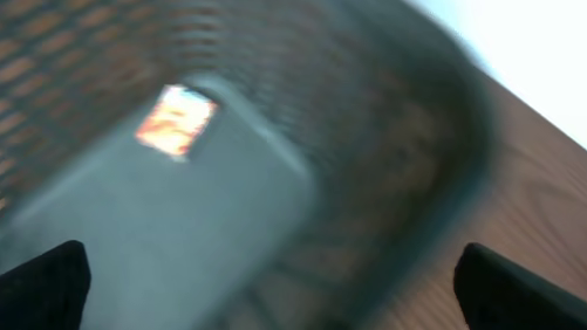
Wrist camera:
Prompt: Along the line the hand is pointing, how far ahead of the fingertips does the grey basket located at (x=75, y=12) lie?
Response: To be level with the grey basket located at (x=75, y=12), the gripper must still advance 221 mm.

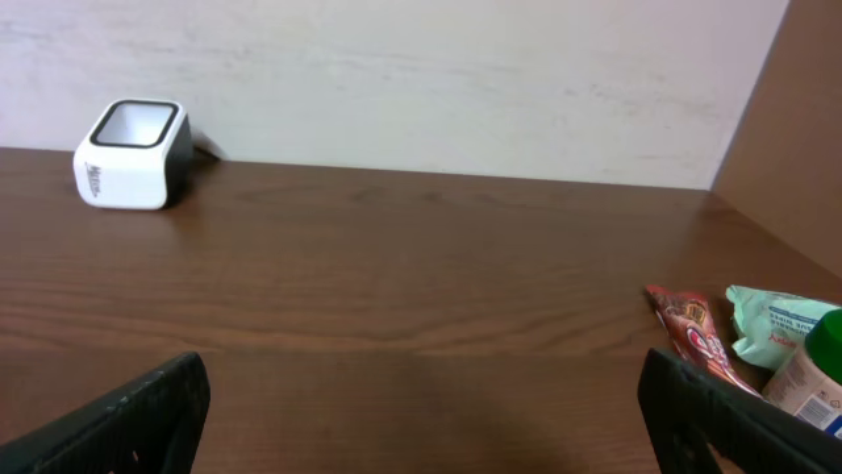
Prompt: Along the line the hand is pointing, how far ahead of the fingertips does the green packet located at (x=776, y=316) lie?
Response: To be level with the green packet located at (x=776, y=316), the gripper must still advance 220 mm.

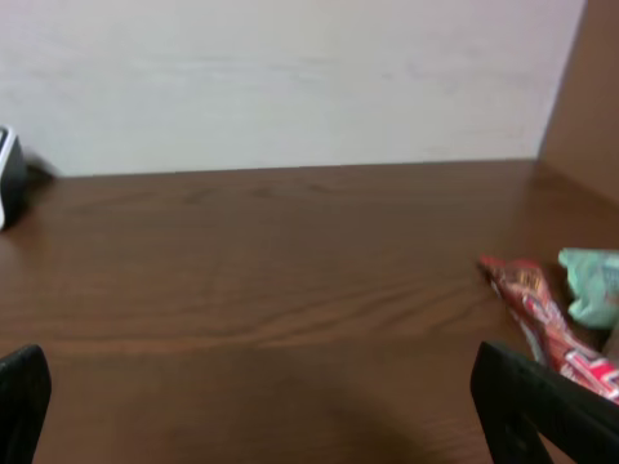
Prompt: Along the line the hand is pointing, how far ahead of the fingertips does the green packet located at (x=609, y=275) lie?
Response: To be level with the green packet located at (x=609, y=275), the gripper must still advance 229 mm.

